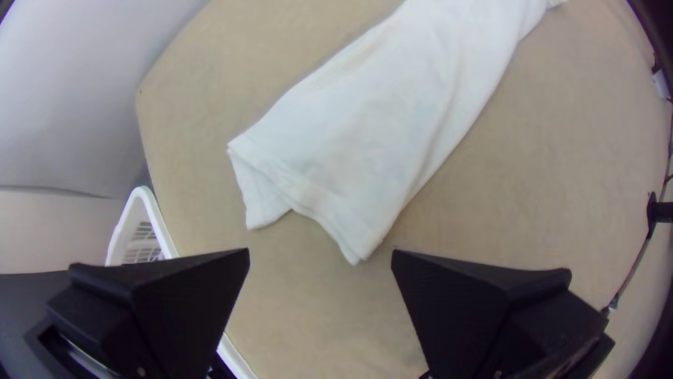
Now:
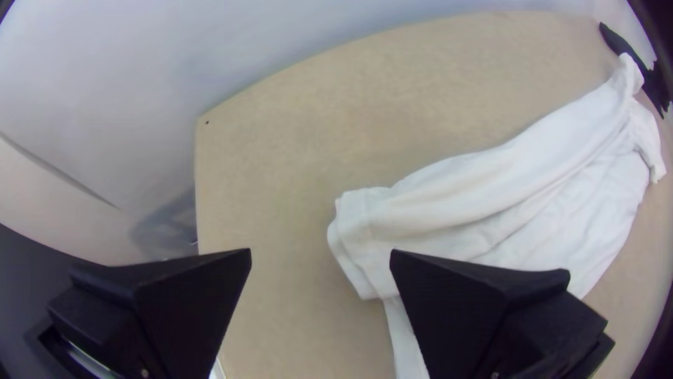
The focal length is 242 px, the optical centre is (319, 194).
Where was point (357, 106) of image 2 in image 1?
[224, 31]
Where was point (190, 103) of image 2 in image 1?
[126, 83]
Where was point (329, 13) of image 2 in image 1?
out of view
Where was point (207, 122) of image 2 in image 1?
[141, 91]
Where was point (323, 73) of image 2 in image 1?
[204, 21]
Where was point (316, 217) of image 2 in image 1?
[204, 108]
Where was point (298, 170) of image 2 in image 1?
[193, 87]
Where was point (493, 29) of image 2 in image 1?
out of view
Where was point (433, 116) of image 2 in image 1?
[272, 12]
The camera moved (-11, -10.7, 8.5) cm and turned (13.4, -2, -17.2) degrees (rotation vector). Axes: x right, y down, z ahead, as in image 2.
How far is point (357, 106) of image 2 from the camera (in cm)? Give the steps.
In image 1: (224, 31)
Lens distortion: too large to triangulate
Estimated depth ~ 26.5 cm
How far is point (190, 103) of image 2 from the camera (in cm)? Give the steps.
In image 1: (126, 83)
Lens distortion: too large to triangulate
Estimated depth ~ 34.6 cm
